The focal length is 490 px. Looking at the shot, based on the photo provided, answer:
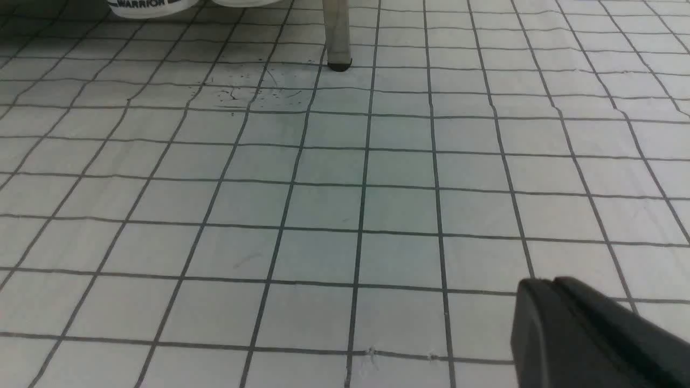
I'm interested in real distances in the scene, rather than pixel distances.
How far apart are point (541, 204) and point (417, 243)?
0.282ft

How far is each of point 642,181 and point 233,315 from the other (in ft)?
0.889

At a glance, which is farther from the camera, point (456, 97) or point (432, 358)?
point (456, 97)

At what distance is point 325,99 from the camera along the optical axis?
0.399 meters

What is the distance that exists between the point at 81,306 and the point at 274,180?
13.5cm

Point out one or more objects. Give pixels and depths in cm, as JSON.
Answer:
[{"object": "shelf leg", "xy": [337, 38], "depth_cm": 41.3}]

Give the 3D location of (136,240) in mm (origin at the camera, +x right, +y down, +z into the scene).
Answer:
(-127, 25, 298)

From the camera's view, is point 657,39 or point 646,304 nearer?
point 646,304

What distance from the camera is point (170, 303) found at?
266 mm

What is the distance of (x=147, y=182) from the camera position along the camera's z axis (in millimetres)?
334

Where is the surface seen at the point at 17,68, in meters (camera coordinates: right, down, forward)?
(-0.300, -0.120, 0.448)

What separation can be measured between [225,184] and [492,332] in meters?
0.192

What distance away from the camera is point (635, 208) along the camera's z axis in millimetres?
304

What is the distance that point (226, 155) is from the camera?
352 mm

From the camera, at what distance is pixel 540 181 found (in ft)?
1.058

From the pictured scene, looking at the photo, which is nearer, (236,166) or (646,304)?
(646,304)

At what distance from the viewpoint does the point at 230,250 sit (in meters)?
0.290

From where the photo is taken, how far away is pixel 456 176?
32.9 cm
